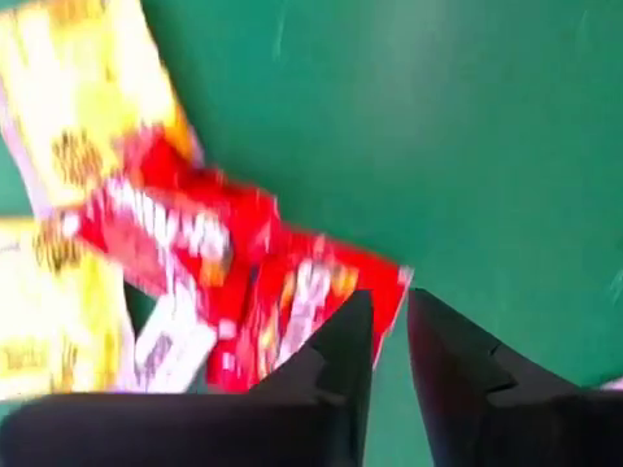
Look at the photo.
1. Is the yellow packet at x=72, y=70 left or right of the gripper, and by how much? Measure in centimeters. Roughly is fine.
Measured sideways from the fingers, the position of the yellow packet at x=72, y=70 is 13 cm to the left.
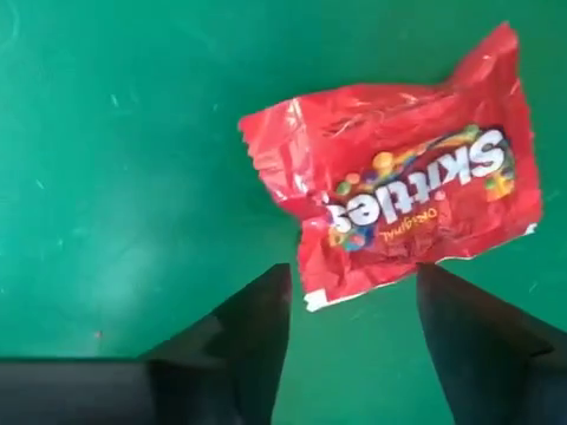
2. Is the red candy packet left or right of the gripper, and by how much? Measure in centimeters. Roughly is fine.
Measured sideways from the fingers, the position of the red candy packet is 1 cm to the right.
